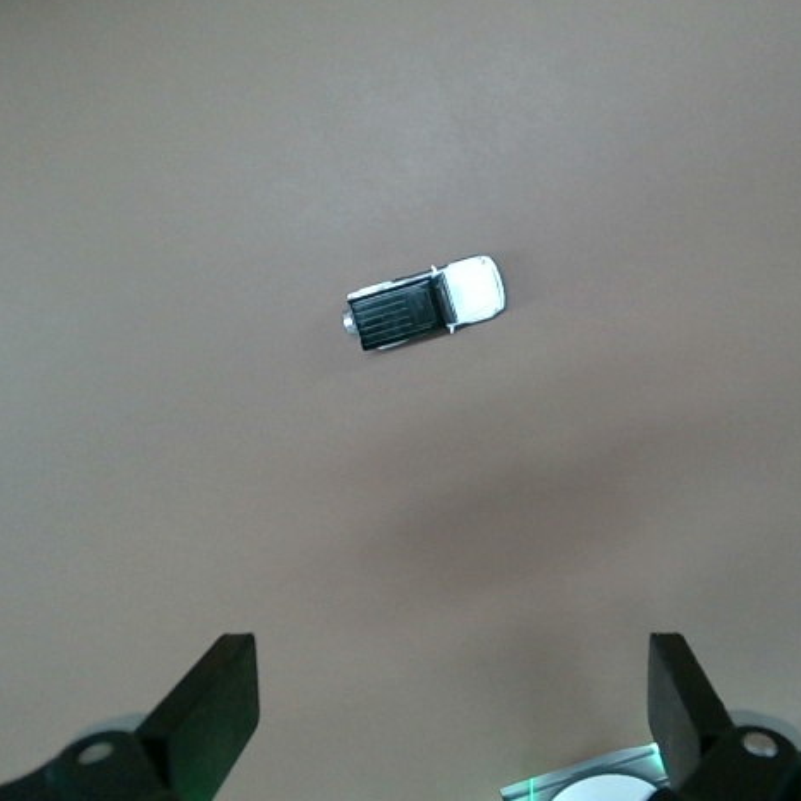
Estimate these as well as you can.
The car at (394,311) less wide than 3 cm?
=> No.
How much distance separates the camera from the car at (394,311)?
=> About 21.3 in.
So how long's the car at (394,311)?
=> 5.3 in.
